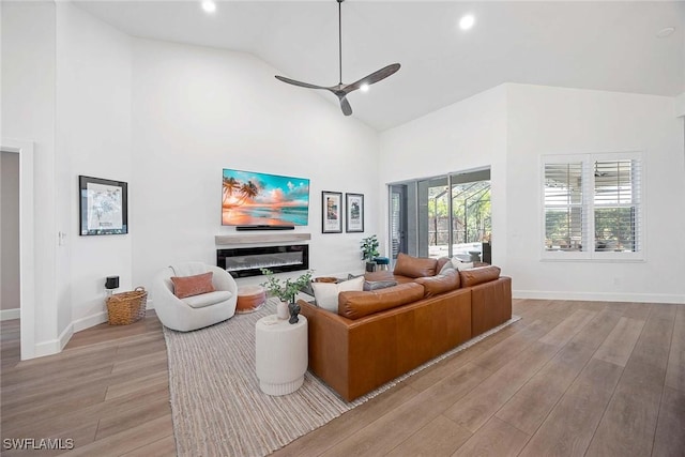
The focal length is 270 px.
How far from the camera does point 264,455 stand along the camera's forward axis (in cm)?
156

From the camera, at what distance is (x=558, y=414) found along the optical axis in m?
1.87

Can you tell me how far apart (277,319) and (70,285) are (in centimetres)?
293

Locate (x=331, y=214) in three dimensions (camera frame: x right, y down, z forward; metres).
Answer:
(-0.26, -0.32, 6.22)

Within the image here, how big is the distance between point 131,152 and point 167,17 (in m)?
1.99

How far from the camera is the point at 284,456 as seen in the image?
1.55 meters

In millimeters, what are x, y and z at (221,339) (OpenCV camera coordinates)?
(-1408, 1290, 3090)

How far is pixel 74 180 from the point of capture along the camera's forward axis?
10.8 ft

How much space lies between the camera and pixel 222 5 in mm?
3752

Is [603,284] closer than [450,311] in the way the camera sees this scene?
No

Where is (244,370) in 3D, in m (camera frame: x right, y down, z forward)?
(-0.90, 1.30, 2.44)

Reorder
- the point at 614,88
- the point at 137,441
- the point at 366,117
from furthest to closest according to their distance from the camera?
the point at 366,117 > the point at 614,88 > the point at 137,441

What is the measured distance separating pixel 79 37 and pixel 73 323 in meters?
3.58

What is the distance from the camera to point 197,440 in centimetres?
167

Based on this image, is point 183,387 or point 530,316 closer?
point 183,387

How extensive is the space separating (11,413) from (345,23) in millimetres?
5326

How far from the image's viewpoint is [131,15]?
367 cm

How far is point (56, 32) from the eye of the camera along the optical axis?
2912 mm

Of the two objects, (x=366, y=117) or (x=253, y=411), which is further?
(x=366, y=117)

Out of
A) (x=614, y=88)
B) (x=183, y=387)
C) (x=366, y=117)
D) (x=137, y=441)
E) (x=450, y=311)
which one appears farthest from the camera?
(x=366, y=117)

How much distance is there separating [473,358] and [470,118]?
4.39m

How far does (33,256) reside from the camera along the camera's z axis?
106 inches

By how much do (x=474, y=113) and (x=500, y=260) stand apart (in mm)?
2798
